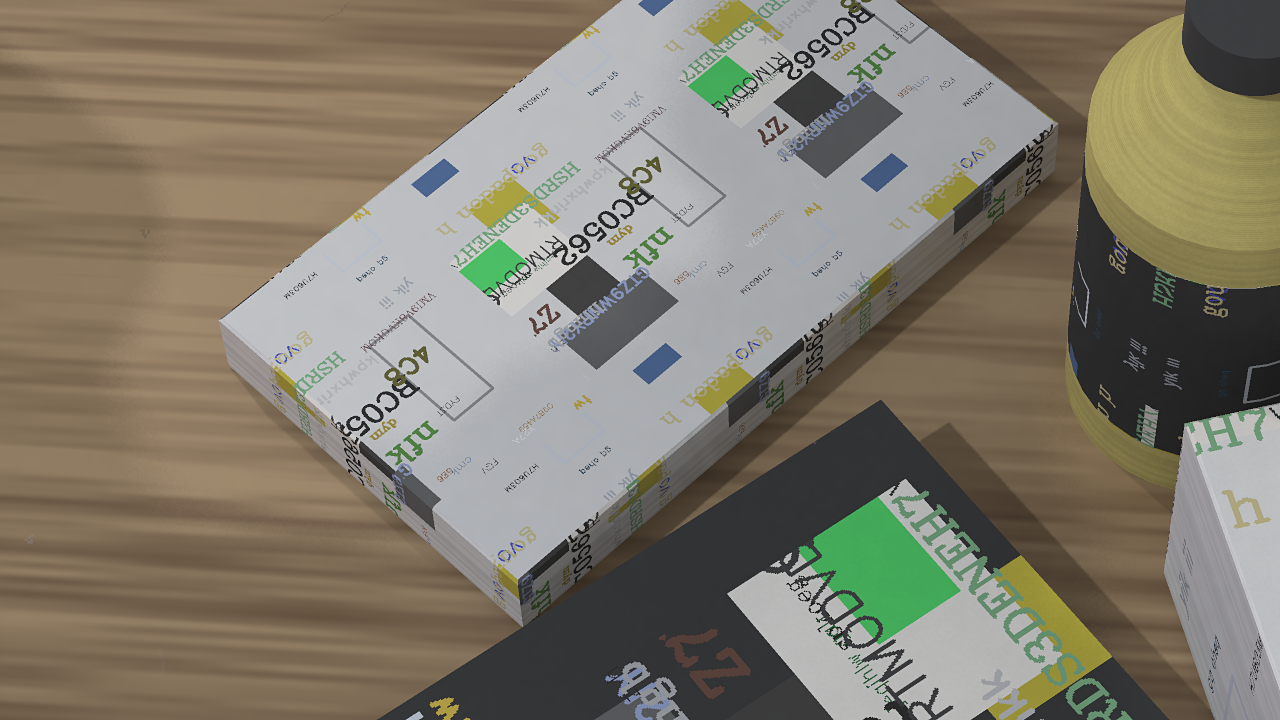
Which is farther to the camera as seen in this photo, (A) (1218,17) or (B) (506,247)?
(B) (506,247)

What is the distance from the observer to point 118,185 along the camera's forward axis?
1.02m

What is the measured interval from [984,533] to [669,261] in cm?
10.6

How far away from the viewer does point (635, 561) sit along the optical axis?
93.1 centimetres

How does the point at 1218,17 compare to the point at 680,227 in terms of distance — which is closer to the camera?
the point at 1218,17

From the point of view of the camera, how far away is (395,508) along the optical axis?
37.87 inches

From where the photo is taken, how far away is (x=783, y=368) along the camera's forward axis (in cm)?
96.5

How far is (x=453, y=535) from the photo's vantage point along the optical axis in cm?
94.2

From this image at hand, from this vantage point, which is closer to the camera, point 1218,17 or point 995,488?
point 1218,17

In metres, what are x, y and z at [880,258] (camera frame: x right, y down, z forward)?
(0.057, -0.024, 0.975)

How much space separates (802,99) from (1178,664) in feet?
0.56

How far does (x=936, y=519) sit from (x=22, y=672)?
21.4 cm

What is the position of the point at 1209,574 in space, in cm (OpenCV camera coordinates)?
(12.6, 4.7, 90.1)

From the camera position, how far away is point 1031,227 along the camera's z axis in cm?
100.4

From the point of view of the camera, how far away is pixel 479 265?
978 mm

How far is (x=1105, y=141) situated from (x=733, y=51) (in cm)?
14.7

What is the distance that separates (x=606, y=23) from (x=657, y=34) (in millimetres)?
13

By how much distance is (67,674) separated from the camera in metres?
0.94

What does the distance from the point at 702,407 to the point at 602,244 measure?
0.172 ft

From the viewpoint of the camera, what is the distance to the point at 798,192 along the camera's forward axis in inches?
38.82

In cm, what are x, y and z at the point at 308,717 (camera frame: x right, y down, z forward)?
(-7.6, 8.2, 93.7)
